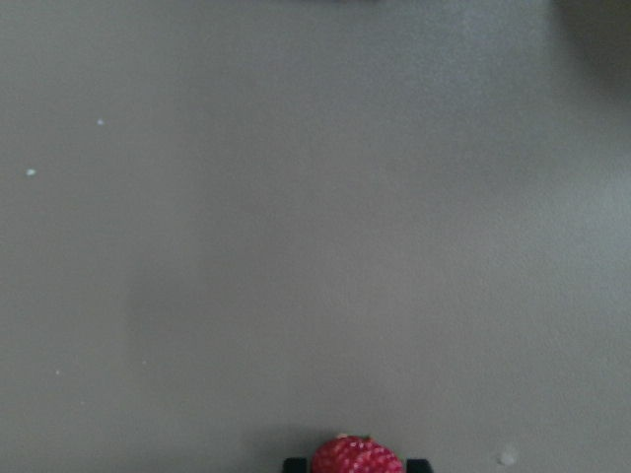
1. Are the camera and pixel (555, 452) separated by more than 20 cm? Reply YES or NO.
NO
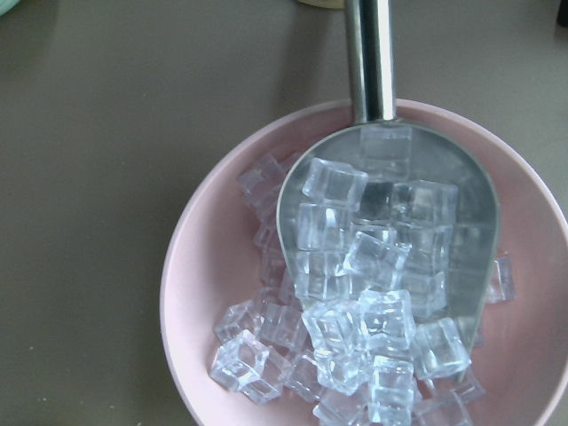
2. Are the camera and pixel (341, 177) separated by more than 10 cm? Reply YES or NO.
YES
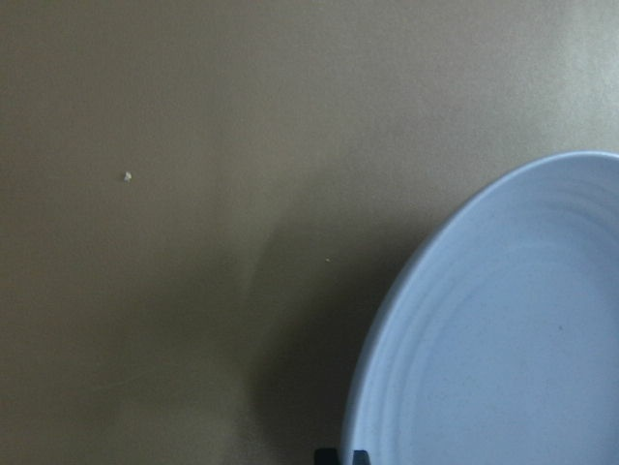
3. Are the camera and pixel (14, 236) separated by more than 18 cm? Reply YES or NO.
NO
